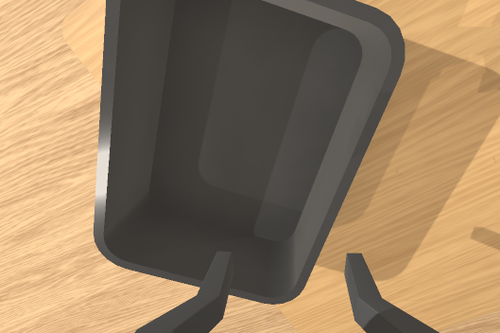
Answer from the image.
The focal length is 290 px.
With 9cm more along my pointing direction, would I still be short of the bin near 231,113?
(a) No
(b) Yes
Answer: (b)
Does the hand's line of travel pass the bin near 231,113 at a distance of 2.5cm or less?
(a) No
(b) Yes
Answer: (a)
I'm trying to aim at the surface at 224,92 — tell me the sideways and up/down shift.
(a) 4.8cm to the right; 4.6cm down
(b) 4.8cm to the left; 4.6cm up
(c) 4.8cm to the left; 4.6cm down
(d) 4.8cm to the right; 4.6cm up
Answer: (b)
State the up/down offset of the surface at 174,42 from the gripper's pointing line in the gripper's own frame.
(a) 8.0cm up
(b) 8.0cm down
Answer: (a)
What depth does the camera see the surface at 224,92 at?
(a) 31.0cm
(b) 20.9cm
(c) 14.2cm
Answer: (b)
